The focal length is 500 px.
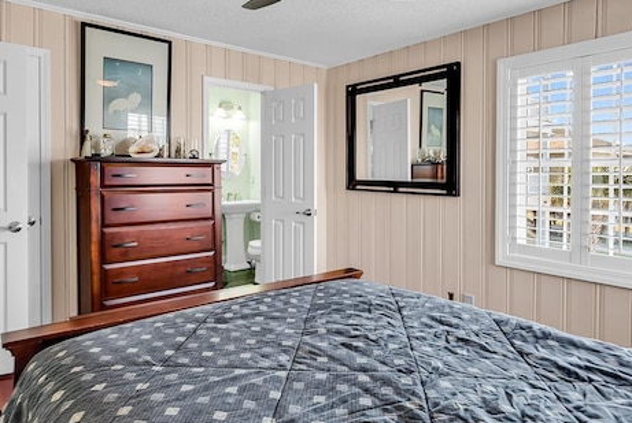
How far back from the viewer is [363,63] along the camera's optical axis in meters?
4.95

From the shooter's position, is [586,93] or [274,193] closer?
[586,93]

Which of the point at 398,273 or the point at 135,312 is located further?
the point at 398,273

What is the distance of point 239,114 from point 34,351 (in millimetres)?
5599

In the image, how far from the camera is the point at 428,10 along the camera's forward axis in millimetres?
3617

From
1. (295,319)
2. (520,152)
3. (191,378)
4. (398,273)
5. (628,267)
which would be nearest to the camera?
(191,378)

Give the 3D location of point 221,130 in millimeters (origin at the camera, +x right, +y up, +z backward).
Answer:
(-1287, 1090, -6822)

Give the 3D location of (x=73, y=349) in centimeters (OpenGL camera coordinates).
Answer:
(-70, -40, -141)

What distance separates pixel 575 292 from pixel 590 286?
4.2 inches

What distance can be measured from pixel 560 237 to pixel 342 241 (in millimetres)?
2253

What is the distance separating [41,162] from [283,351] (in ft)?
9.70

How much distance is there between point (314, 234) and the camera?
4.45 meters

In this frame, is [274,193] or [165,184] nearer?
[165,184]

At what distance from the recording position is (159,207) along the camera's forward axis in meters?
3.58

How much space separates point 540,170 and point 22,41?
3.69 m

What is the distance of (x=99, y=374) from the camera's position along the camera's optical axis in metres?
1.21

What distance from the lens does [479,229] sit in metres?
3.96

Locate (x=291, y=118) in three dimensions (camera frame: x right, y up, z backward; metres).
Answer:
(-0.23, 0.84, -4.59)

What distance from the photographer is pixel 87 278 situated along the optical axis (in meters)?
3.44

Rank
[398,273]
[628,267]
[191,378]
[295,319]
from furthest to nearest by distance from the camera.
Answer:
[398,273] > [628,267] > [295,319] > [191,378]

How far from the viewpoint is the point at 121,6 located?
355 cm

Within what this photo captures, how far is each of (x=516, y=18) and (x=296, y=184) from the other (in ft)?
7.07

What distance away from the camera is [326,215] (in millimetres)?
5337
